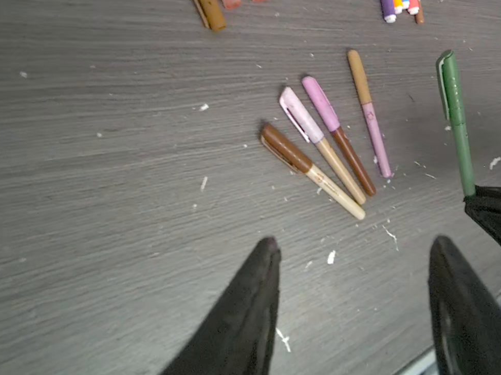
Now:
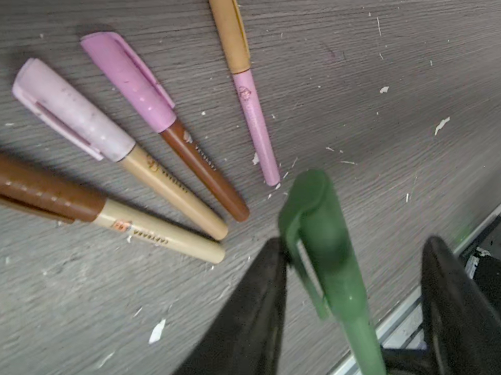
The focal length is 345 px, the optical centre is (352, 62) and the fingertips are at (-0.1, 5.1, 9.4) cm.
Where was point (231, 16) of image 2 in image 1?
[361, 71]
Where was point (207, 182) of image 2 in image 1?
[354, 166]
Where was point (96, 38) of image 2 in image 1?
[308, 79]
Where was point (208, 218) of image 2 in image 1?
[355, 188]
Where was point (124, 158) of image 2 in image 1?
[319, 141]
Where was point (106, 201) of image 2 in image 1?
[312, 164]
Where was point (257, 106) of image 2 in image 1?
[376, 125]
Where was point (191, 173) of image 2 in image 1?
[346, 160]
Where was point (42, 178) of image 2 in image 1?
[289, 144]
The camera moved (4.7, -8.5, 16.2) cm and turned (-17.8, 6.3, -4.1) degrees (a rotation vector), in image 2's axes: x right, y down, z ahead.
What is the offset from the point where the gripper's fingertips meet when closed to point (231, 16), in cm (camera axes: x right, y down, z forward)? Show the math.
Same point in image 1: (361, 71)
Lens distortion: small
Corrected for the turn = (361, 71) rotated by (17.8, -6.3, 4.1) degrees = (326, -40)
Shift in x = 326 - 231 = 95 px
Pixels from centre = 326 - 352 = -26 px
Depth = (focal length * move right - pixels from centre * move ahead) / shift = (345 * 4.7 - (-26) * 16.2) / 95 = (1621.5 - (-421.2)) / 95 = 2042.7 / 95 = 21.5 cm
Right of the camera: about -7.6 cm
Down from the camera: about -2.7 cm
From the fingertips = (right, down, depth) - fingertips = (-7.6, -2.7, 21.5) - (-0.1, 5.1, 9.4) = (-7.5, -7.8, 12.1) cm
Between the fingers? no
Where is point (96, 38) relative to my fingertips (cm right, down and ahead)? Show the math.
Same point in image 1: (308, 79)
Lens distortion: small
Corrected for the turn = (308, 79) rotated by (17.8, -6.3, 4.1) degrees = (269, -36)
Shift in x = 269 - 96 = 173 px
Pixels from centre = 269 - 352 = -83 px
Depth = (focal length * move right - pixels from centre * move ahead) / shift = (345 * 4.7 - (-83) * 16.2) / 173 = (1621.5 - (-1344.6)) / 173 = 2966.1 / 173 = 17.1 cm
Right of the camera = (x - centre x) * depth / focal length = (96 - 352) * 17.1 / 345 = -12.7 cm
Down from the camera = (y - centre y) * depth / focal length = (38 - 62) * 17.1 / 345 = -1.2 cm
From the fingertips = (right, down, depth) - fingertips = (-12.7, -1.2, 17.1) - (-0.1, 5.1, 9.4) = (-12.6, -6.3, 7.7) cm
Between the fingers? no
